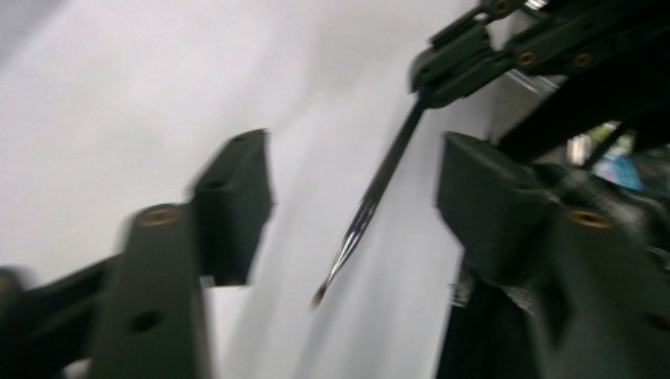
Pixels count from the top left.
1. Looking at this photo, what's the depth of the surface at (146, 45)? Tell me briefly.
In this image, the depth of the surface at (146, 45) is roughly 19.3 centimeters.
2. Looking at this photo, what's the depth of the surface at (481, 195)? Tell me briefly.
In this image, the depth of the surface at (481, 195) is roughly 9.0 centimeters.
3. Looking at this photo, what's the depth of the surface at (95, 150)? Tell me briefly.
In this image, the depth of the surface at (95, 150) is roughly 17.0 centimeters.
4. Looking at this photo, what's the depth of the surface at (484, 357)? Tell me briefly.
In this image, the depth of the surface at (484, 357) is roughly 26.0 centimeters.
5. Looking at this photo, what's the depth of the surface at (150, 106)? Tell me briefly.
In this image, the depth of the surface at (150, 106) is roughly 18.4 centimeters.
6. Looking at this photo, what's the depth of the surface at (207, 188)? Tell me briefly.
In this image, the depth of the surface at (207, 188) is roughly 7.8 centimeters.
